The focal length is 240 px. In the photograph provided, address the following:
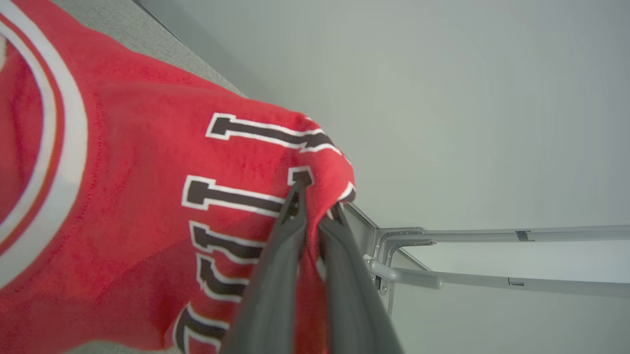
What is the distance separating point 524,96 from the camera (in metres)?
0.312
